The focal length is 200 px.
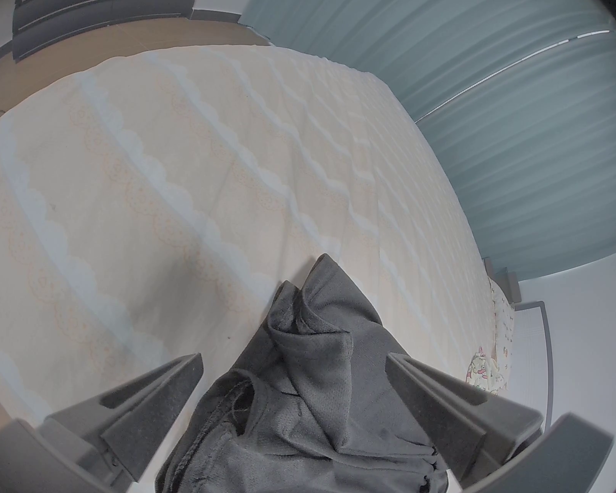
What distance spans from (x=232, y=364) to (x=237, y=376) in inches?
0.57

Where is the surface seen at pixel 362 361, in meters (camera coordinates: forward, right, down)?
(0.157, 0.050, 0.101)

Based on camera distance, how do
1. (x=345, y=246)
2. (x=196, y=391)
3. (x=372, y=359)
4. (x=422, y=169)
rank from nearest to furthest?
(x=196, y=391) → (x=372, y=359) → (x=345, y=246) → (x=422, y=169)

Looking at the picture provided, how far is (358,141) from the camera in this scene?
0.324 meters

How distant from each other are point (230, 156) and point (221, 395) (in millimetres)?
178

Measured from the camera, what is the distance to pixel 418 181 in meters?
0.494

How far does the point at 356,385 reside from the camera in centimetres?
14.6

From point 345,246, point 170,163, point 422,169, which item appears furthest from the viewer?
point 422,169

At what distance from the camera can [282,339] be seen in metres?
0.119

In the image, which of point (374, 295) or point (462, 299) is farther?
point (462, 299)

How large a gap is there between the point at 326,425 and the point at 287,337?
0.074 metres

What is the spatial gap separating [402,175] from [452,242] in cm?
34.1

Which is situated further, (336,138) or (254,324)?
(336,138)

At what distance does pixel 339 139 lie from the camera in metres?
0.286

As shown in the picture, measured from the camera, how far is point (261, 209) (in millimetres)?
158

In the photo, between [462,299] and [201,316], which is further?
[462,299]

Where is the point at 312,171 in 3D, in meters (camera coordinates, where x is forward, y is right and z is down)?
(0.219, 0.006, -0.085)

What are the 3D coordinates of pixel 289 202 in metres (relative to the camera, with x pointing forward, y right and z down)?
(0.179, -0.017, -0.040)

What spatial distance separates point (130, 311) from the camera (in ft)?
0.264

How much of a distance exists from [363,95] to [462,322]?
0.690m

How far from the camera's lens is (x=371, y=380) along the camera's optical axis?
158 millimetres

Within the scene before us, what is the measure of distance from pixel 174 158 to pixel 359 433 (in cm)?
27.6

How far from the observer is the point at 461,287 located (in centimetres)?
52.1
